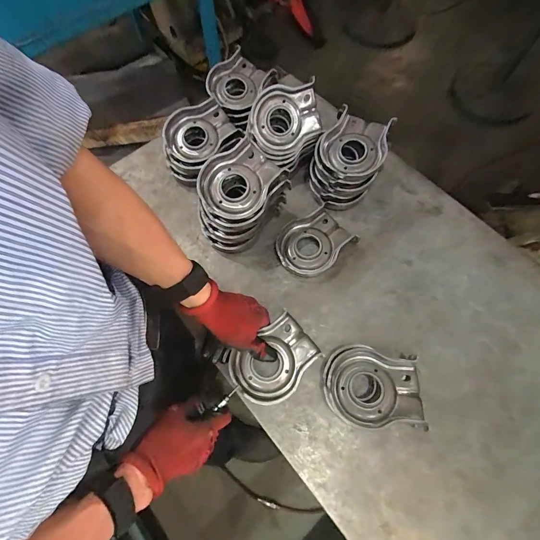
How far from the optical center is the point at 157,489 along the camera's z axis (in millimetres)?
367

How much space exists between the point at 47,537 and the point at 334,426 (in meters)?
0.32

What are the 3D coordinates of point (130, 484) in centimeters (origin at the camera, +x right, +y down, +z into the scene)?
(-15.1, 23.1, 34.0)

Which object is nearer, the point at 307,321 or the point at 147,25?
the point at 307,321

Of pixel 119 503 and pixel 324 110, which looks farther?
pixel 324 110

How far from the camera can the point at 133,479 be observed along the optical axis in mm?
344

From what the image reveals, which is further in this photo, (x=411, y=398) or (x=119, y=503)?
(x=411, y=398)

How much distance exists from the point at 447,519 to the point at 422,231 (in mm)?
414

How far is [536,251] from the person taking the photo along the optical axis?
22.93 inches

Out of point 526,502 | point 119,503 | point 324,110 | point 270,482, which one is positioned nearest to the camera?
point 119,503

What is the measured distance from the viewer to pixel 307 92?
1.823 ft

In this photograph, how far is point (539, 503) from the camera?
0.40 m

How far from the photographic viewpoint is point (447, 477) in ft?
1.37

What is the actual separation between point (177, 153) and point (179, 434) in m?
0.45

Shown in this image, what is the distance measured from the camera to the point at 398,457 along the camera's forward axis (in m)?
0.42

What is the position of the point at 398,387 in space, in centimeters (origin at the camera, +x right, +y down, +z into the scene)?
(17.7, 16.1, 43.2)

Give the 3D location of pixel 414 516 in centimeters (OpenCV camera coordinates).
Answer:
(18.1, 30.9, 39.5)

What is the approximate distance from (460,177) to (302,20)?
4.895 feet

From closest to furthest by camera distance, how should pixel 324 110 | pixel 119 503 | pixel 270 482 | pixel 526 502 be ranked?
1. pixel 119 503
2. pixel 526 502
3. pixel 324 110
4. pixel 270 482

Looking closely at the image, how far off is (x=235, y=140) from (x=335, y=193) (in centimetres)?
19.4

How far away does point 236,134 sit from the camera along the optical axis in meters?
0.55

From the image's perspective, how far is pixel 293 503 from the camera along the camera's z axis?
40.09 inches

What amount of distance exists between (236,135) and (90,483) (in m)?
0.53
